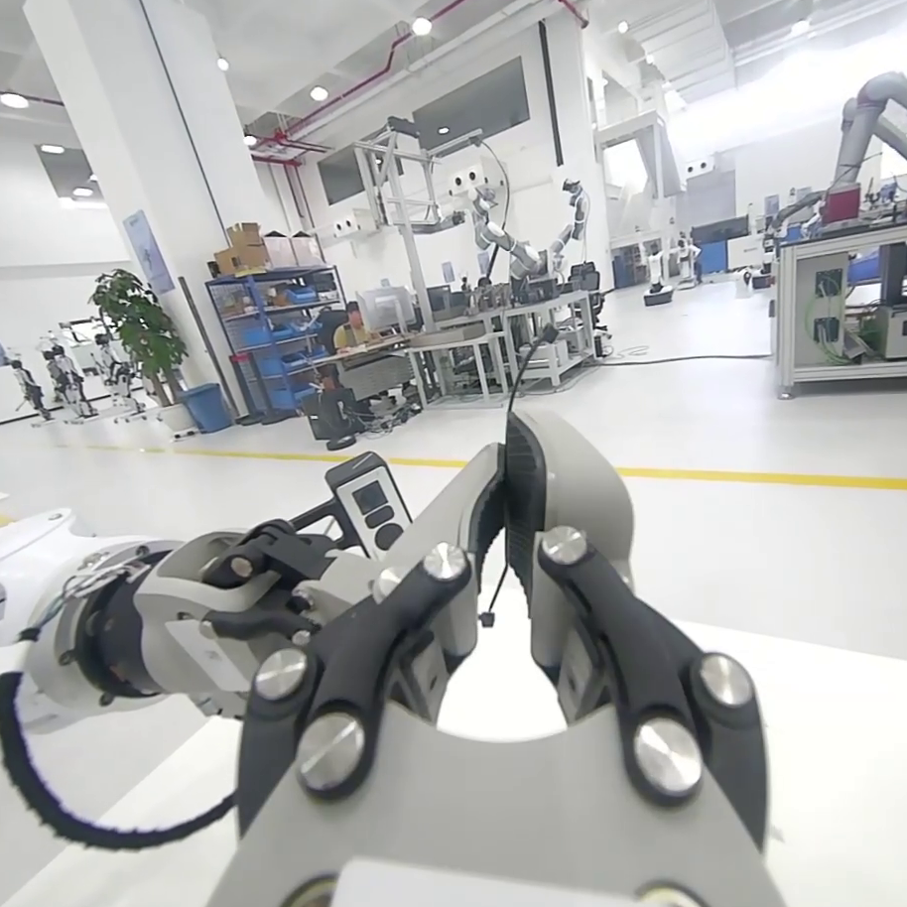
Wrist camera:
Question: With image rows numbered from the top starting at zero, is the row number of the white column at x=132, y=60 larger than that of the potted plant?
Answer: No

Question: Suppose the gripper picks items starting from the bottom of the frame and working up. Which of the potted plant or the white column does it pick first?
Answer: The potted plant

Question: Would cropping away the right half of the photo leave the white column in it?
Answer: Yes

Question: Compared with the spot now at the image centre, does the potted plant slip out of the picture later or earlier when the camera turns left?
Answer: Later

